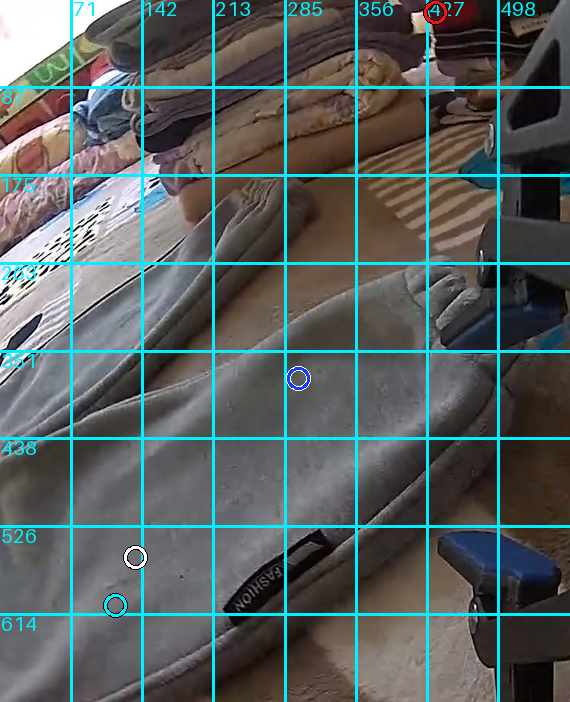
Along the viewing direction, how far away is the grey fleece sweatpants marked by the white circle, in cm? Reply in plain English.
The estimated depth of the grey fleece sweatpants marked by the white circle from the camera is 22.5 centimetres.
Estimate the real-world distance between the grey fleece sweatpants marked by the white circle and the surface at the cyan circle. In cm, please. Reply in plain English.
Between the grey fleece sweatpants marked by the white circle and the surface at the cyan circle, the distance is 2.4 centimetres.
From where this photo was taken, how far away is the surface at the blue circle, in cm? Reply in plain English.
Relative to the camera, the surface at the blue circle sits at a depth of 25.5 centimetres.
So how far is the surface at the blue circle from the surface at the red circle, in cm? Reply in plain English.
From the surface at the blue circle to the surface at the red circle it is 38.6 centimetres.
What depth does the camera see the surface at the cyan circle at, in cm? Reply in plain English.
The depth of the surface at the cyan circle is 20.6 centimetres.
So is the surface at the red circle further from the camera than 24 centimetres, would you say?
Yep.
